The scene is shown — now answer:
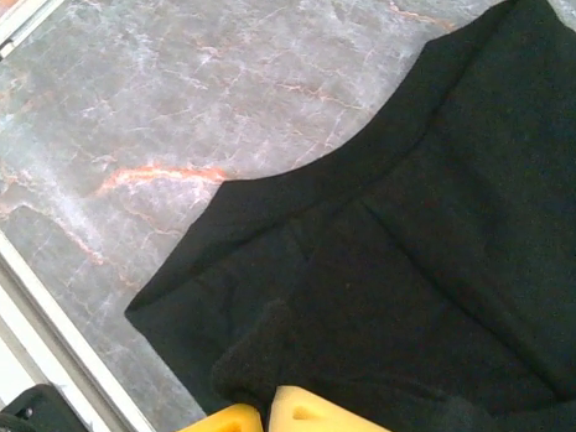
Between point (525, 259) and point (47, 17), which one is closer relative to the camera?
point (525, 259)

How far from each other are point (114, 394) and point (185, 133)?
0.476 ft

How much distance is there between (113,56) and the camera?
0.27 meters

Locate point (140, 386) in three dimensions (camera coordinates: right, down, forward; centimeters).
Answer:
(-7.8, 9.1, 25.0)

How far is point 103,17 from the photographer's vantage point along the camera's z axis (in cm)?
26.8

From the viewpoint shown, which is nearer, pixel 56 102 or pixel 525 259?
pixel 525 259

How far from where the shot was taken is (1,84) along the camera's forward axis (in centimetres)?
27.0

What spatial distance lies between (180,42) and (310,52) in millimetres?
70

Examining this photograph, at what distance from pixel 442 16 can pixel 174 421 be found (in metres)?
0.25

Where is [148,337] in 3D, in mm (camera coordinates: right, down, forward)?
(-69, 59, 232)

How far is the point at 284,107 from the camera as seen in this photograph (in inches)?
10.07

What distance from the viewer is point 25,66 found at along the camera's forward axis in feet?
0.89

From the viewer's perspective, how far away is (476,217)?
0.24m

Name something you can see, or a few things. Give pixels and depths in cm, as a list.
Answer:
- black t-shirt (465, 249): 23.3 cm

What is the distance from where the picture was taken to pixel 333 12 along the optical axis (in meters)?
0.26

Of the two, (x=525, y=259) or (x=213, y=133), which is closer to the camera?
(x=525, y=259)

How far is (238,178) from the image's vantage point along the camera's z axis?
256 mm
